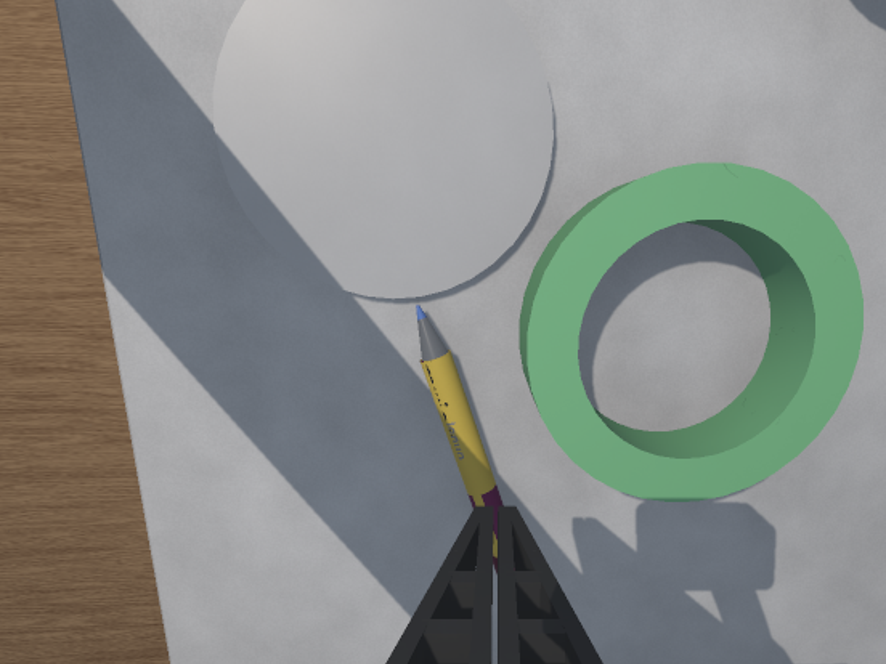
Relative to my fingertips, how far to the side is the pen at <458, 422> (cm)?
1.3 cm to the left
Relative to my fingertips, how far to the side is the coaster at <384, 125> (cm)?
3.4 cm to the left
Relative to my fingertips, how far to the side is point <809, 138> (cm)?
10.5 cm to the right
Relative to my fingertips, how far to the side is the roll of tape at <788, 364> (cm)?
9.9 cm to the right
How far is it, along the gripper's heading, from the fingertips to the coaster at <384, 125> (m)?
Roughly 0.078 m
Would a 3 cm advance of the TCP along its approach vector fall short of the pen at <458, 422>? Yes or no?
Yes
